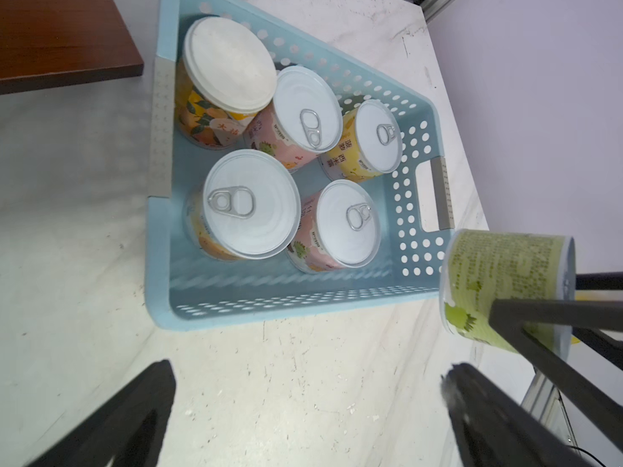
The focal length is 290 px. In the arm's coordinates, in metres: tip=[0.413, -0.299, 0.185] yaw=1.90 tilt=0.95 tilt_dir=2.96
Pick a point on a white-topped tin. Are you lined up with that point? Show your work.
White-topped tin: pixel (228, 62)
Going straight down, the gripper lands at: (195, 344)
Gap right in the picture: about -0.020 m (measured parallel to the ground, though from here the point appears right of the landing spot)
Gap up in the picture: about 0.176 m
Picture right, in the arm's axes = (cos(yaw), sin(yaw)) = (cos(1.90), sin(1.90)) = (-0.323, 0.946)
Picture up, in the arm's axes = (-sin(yaw), cos(yaw)) = (-0.946, -0.323)
Move = gap right * picture right + gap up * picture up = -0.020 * (-0.323, 0.946) + 0.176 * (-0.946, -0.323) = (-0.160, -0.076) m
New position = tip + move = (0.413, -0.299) + (-0.160, -0.076) = (0.253, -0.375) m
Distance to move = sqrt((-0.160)^2 + (-0.076)^2) = 0.177 m
Lined up (within 0.02 m)? 0.177 >= 0.02, so no
